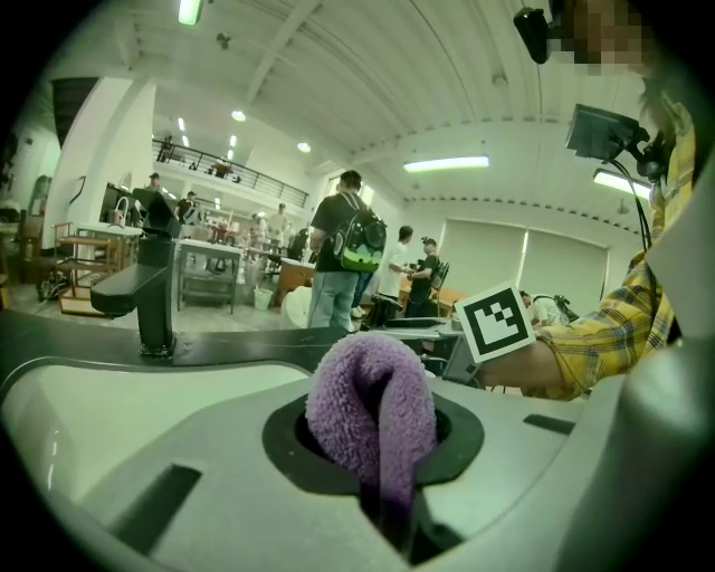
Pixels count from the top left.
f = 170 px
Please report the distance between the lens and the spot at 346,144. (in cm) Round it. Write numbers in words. Two hundred forty-three centimetres
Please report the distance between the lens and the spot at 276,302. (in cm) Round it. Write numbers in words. Two hundred forty-three centimetres
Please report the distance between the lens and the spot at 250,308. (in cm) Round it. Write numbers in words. Two hundred nine centimetres
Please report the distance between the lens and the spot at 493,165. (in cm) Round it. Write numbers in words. One hundred eighty-six centimetres
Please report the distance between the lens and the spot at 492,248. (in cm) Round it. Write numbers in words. Three hundred one centimetres
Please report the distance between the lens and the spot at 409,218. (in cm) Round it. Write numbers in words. Four hundred ten centimetres
